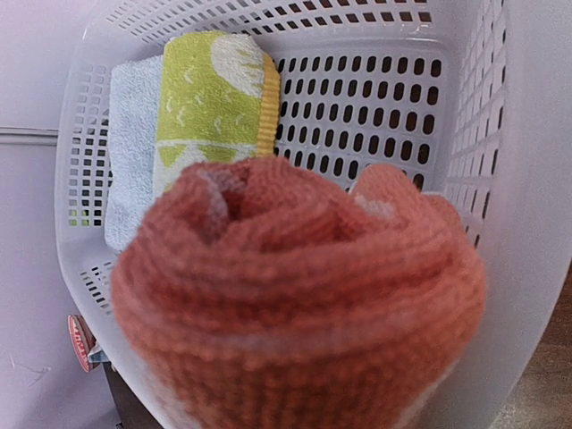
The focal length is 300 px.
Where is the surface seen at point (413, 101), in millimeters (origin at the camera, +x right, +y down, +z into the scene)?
(66, -59, 146)

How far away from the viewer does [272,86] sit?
18.6 centimetres

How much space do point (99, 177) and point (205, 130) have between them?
17.2 centimetres

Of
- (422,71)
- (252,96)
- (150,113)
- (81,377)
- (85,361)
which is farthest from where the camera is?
(81,377)

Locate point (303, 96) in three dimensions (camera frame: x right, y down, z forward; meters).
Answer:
(0.008, -0.074, 0.185)

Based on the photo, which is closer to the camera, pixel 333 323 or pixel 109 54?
pixel 333 323

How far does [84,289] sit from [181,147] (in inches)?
6.73

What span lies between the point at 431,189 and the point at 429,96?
0.161 feet

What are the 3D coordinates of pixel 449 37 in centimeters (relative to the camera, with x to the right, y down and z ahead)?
(8.1, -9.0, 12.3)

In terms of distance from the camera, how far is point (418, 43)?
13.7 centimetres

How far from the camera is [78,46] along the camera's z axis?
210 millimetres

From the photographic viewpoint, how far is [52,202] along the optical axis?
52.4 centimetres

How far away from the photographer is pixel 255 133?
184mm

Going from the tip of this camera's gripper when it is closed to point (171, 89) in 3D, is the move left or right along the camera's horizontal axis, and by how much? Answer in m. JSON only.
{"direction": "left", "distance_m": 0.077}

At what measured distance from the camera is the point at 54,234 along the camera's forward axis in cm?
52.4

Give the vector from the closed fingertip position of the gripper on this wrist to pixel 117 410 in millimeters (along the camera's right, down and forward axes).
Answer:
(-405, 407, 430)

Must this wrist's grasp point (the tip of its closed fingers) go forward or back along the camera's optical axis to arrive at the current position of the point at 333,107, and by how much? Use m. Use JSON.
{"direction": "forward", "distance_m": 0.083}

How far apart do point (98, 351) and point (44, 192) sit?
1.233 ft

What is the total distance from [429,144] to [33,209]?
71.2 cm

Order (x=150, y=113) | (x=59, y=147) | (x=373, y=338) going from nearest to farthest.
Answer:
(x=373, y=338) → (x=150, y=113) → (x=59, y=147)

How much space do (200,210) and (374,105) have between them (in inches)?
5.18

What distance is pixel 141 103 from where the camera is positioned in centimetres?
21.0

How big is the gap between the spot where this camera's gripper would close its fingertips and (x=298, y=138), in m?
0.14

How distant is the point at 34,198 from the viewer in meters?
0.49

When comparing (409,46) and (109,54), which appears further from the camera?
(109,54)

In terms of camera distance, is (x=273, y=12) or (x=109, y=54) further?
(x=109, y=54)

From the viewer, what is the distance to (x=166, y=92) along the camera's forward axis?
6.79 inches
